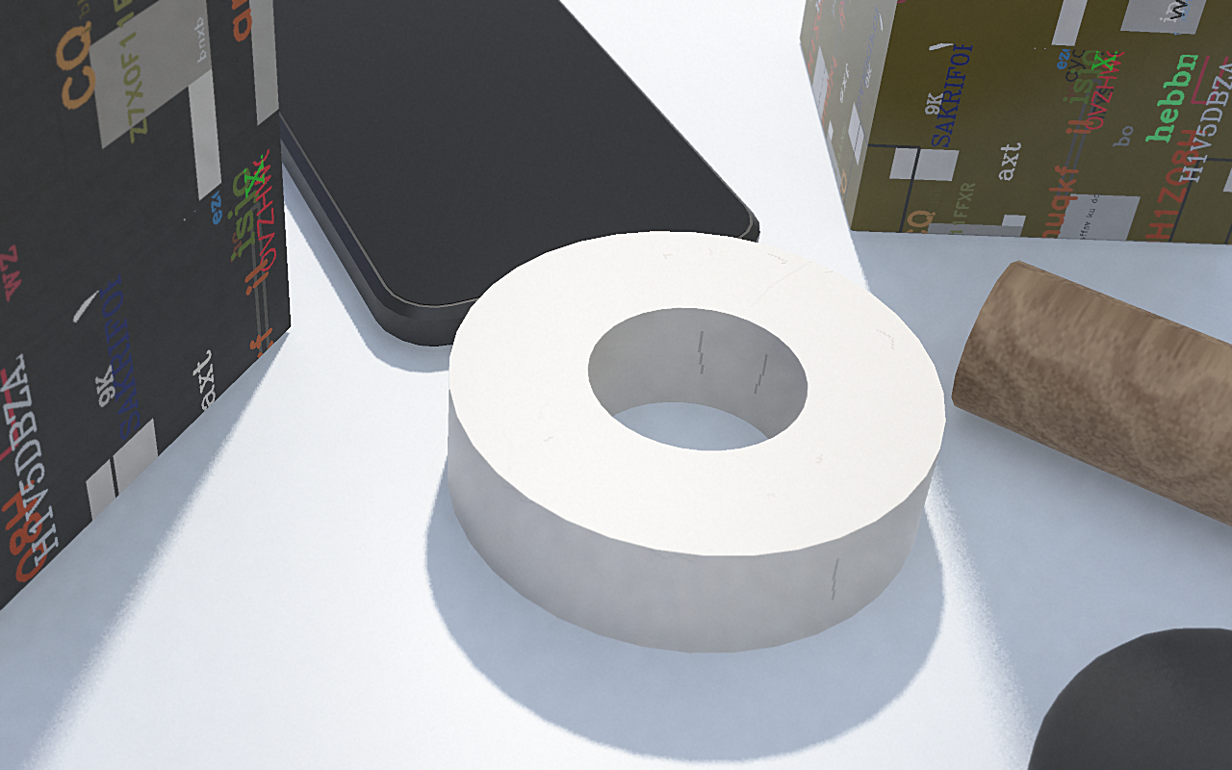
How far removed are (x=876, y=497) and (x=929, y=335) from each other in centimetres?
6.6

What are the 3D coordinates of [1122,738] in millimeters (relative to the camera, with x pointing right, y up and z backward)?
(54, -38, -182)

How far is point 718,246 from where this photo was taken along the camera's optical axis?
27.0cm

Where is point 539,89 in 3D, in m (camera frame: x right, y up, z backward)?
(-0.015, 0.056, -0.324)

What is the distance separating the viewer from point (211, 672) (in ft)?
0.727

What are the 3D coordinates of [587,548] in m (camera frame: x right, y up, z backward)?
(-0.004, -0.021, -0.222)

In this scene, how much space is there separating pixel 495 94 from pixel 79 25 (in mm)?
128

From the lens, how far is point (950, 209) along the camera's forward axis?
12.10 inches

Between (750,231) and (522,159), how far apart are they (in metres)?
0.044

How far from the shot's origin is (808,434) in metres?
0.238

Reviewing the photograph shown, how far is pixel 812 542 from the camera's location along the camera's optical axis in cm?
22.2

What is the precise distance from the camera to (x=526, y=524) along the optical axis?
0.227 meters

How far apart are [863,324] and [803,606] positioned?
50 millimetres

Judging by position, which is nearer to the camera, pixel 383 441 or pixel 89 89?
pixel 89 89

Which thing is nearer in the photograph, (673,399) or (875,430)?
(875,430)

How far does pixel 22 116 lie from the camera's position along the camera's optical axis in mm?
196

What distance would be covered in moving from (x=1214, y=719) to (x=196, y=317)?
14.8 cm

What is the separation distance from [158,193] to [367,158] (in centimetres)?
7.7

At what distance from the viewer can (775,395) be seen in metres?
0.259

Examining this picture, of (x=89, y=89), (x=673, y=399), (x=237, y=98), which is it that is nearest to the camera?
(x=89, y=89)

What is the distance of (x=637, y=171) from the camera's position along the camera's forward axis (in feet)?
1.000

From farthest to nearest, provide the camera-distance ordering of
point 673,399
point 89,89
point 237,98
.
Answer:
point 673,399 → point 237,98 → point 89,89

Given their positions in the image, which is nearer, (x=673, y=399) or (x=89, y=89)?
(x=89, y=89)
